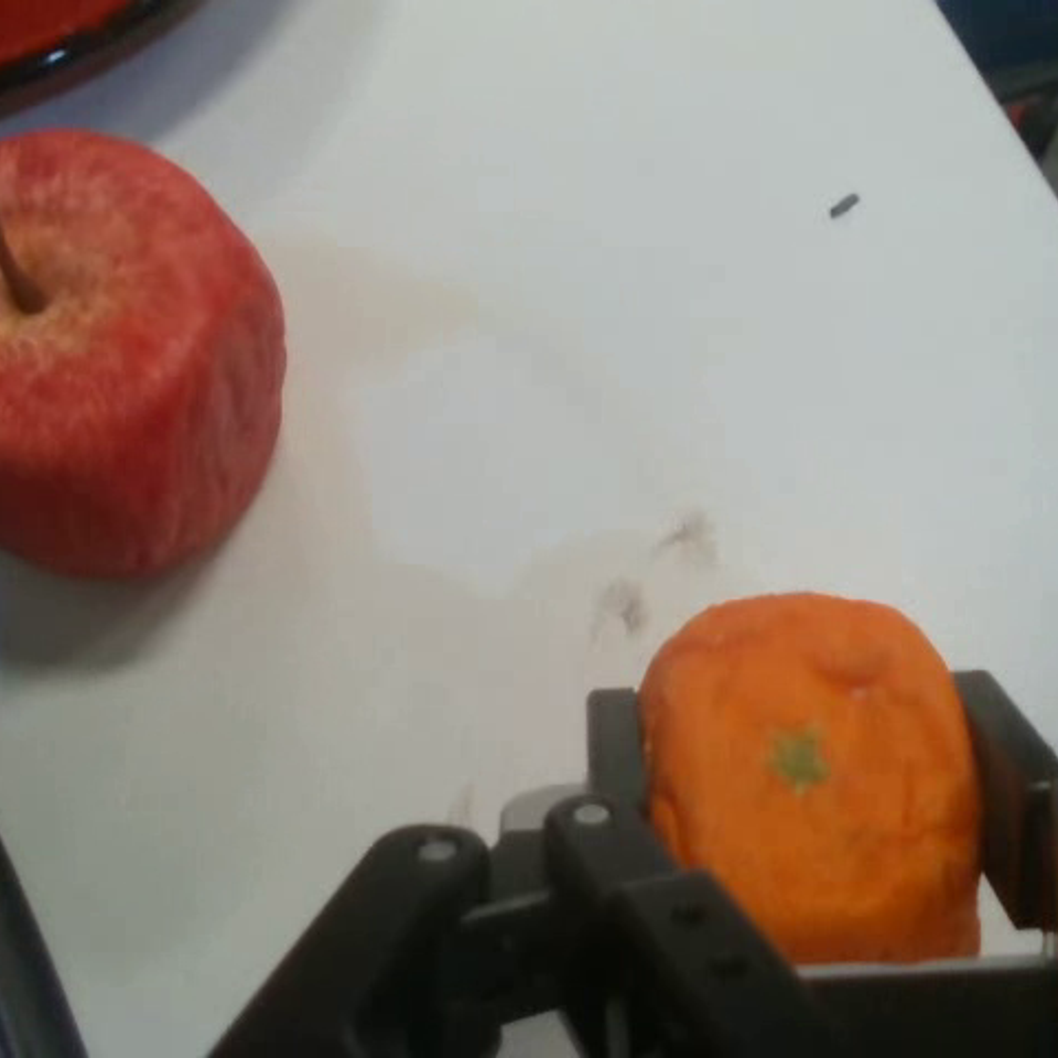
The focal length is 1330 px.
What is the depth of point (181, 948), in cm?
23.3
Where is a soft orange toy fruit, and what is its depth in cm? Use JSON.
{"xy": [812, 763], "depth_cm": 15.8}
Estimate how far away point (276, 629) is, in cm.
25.5
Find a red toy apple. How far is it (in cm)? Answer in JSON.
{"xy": [62, 342], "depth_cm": 21.0}
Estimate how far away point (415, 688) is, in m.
0.251
